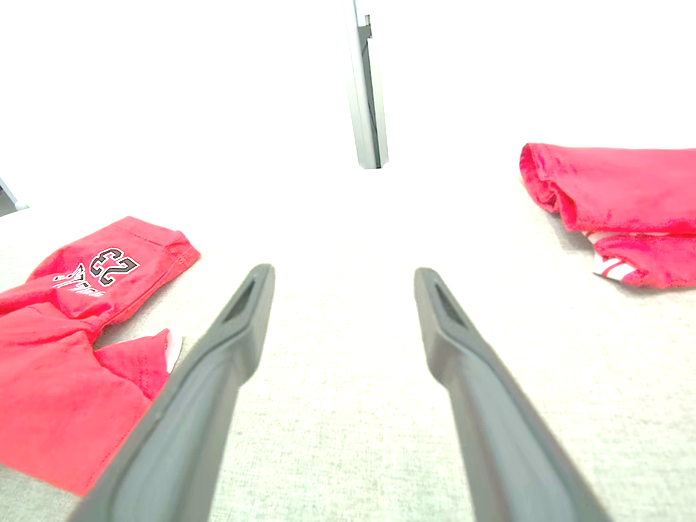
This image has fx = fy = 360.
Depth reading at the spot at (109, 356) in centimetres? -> Around 20.9 centimeters
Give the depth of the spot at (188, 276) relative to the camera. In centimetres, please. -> Around 28.4 centimeters
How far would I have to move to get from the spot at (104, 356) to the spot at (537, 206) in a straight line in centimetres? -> Around 32.8 centimeters
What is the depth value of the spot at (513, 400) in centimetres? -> Around 6.7 centimeters
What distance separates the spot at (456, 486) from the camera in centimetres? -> Around 14.6 centimeters
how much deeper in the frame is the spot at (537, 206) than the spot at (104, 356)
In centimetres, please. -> Around 7.8 centimeters
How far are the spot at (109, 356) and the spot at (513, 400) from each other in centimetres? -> Around 22.7 centimeters
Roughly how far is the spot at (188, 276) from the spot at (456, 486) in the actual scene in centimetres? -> Around 23.7 centimeters
